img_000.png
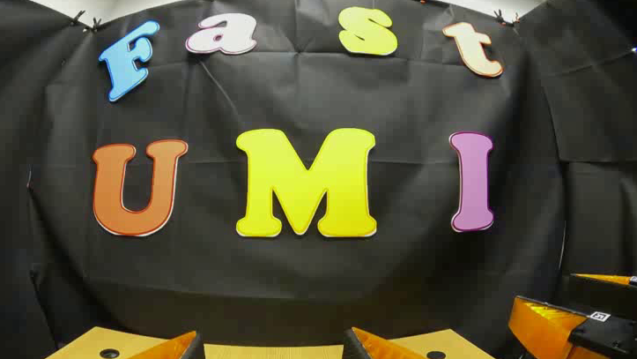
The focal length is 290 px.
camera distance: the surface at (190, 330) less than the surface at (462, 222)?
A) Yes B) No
A)
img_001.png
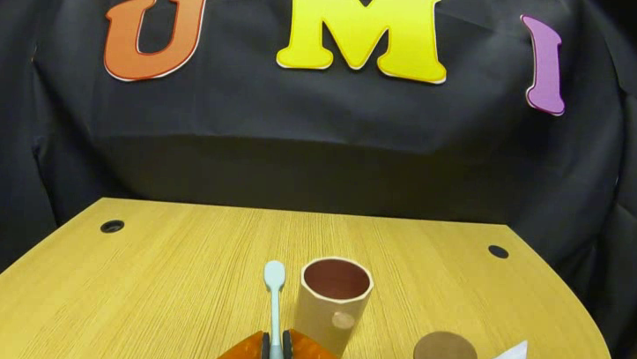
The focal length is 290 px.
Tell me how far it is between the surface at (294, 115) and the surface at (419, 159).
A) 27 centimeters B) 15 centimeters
A)
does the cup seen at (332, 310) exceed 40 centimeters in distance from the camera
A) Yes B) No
B)
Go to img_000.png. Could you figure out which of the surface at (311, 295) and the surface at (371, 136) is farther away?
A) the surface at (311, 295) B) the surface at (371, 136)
B)
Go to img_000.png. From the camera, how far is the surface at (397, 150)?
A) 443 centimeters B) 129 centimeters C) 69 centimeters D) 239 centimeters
C)
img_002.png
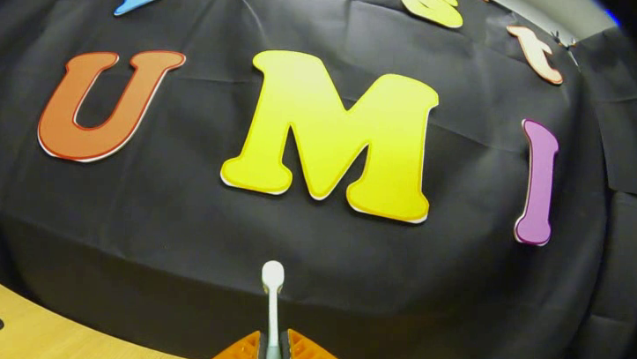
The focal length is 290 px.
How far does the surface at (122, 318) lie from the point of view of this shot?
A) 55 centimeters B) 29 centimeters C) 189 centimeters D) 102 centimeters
B)
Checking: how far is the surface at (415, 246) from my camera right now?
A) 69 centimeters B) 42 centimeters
B)
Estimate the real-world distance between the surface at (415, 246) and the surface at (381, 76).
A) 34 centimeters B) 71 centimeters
A)
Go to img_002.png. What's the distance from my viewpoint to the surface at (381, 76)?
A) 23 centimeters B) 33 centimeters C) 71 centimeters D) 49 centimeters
D)
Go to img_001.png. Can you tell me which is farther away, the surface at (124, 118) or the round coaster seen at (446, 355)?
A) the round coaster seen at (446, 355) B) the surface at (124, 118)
B)
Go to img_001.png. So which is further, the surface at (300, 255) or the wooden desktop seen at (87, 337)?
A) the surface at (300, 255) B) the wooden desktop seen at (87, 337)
A)
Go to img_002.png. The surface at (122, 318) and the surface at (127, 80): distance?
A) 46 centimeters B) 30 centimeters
A)
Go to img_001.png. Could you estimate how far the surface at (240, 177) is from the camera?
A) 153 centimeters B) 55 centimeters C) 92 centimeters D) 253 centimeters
B)
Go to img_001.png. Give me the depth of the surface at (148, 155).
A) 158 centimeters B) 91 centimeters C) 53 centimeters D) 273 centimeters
C)
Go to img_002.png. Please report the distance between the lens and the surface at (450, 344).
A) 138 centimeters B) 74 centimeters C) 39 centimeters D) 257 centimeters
C)
